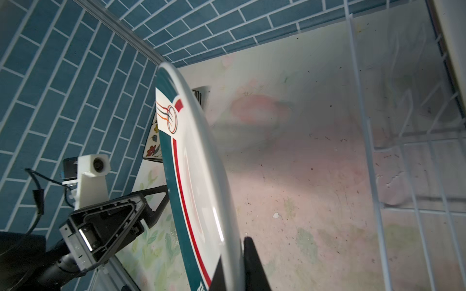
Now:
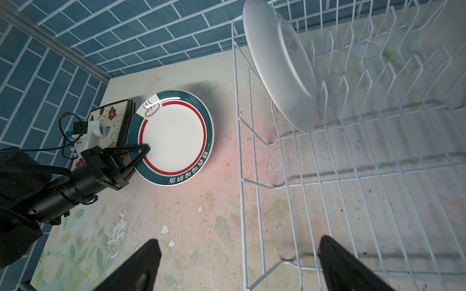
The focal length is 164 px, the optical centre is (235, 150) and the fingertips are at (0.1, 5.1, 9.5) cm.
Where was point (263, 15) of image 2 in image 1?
out of view
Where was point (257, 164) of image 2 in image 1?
[357, 174]
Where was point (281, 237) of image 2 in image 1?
[398, 274]
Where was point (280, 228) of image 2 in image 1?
[397, 262]
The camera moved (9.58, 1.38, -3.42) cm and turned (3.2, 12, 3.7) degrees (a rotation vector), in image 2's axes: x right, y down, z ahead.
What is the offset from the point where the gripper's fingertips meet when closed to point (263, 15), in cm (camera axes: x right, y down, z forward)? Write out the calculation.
Same point in image 1: out of view, so can't triangulate
Depth ~ 20.7 cm
Right of the camera ~ 3.6 cm
Down from the camera ~ -16.0 cm
From the fingertips = (right, down, depth) - fingertips = (3.6, -16.0, 20.7) - (0.1, 5.1, 9.5) = (3.5, -21.1, 11.2) cm
Between the fingers? no
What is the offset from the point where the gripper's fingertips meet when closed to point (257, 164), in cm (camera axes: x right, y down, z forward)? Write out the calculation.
Same point in image 1: (357, 174)
Lens distortion: small
With the camera's turn undone = (357, 174) rotated by (-3.2, -12, -3.7) degrees = (312, 174)
Disparity in x = 312 - 257 = 55 px
Pixels from centre = 312 - 235 = 77 px
Depth = (focal length * move right - pixels from centre * move ahead) / disparity = (164 * 9.58 - 77 * (-3.42)) / 55 = (1571.12 - (-263.34)) / 55 = 1834.46 / 55 = 33.4 cm
Right of the camera ~ 4.6 cm
Down from the camera ~ 2.7 cm
From the fingertips = (right, down, depth) - fingertips = (4.6, 2.7, 33.4) - (0.1, 5.1, 9.5) = (4.5, -2.4, 23.9) cm
Between the fingers? no
